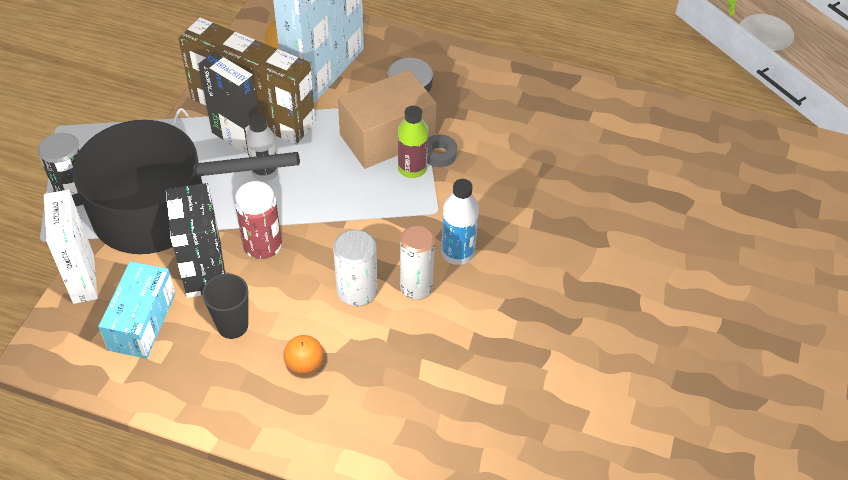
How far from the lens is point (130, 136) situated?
71.11 inches

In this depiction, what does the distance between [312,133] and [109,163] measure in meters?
0.359

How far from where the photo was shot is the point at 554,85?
2023mm

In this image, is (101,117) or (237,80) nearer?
(237,80)

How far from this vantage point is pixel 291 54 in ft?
6.166

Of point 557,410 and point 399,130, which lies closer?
point 557,410

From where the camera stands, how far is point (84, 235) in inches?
66.60

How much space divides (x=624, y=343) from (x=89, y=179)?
92.4cm

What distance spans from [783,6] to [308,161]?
1960 mm

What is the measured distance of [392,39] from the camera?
6.865 ft

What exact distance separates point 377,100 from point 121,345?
60.0cm

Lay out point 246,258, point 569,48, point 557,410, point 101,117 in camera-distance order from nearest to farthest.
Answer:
1. point 557,410
2. point 246,258
3. point 101,117
4. point 569,48

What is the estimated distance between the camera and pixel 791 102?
2.988 metres

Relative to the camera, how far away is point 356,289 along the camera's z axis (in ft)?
5.459

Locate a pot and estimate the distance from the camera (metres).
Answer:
(142, 180), 1.850 metres

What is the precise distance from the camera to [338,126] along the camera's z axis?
6.377ft

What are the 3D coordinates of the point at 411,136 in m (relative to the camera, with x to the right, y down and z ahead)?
(-0.021, -0.174, 1.791)

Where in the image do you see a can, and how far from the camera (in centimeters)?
(60, 162), 172.2 centimeters

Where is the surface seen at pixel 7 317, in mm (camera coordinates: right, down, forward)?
(-990, 184, 2526)
